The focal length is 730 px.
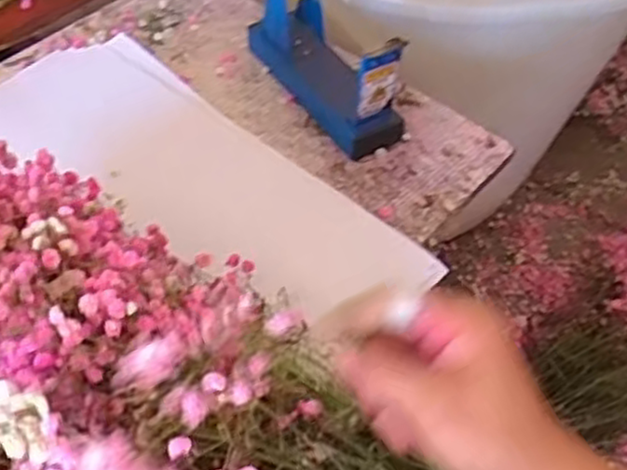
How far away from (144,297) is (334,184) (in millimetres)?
301

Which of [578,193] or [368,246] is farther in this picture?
[578,193]

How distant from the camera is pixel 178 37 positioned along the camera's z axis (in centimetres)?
83.5

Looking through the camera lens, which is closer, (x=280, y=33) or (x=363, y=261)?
(x=363, y=261)

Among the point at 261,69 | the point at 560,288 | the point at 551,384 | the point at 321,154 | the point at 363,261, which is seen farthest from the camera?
the point at 560,288

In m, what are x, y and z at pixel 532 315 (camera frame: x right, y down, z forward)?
(0.402, 0.149, 1.370)

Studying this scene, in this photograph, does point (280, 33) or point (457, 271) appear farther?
point (457, 271)

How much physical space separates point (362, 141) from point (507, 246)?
0.85m

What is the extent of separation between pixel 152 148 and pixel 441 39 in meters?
0.46

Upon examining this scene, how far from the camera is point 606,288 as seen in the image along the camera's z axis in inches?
50.95

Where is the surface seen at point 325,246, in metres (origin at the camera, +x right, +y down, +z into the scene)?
(0.011, 0.010, 0.667)

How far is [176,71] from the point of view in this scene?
78.6 centimetres

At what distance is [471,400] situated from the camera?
1.094 ft

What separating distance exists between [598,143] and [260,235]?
1.24m

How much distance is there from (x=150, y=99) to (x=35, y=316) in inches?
15.71

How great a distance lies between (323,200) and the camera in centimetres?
68.8

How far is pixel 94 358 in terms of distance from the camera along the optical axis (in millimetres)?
397

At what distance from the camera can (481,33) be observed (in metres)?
0.99

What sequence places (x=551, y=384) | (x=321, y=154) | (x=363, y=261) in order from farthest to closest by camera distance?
(x=551, y=384) → (x=321, y=154) → (x=363, y=261)

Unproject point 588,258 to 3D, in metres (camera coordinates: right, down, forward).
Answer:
(0.553, 0.047, 1.505)

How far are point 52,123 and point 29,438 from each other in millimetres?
449

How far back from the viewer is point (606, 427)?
121.3 cm

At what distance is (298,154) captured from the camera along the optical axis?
0.72 meters
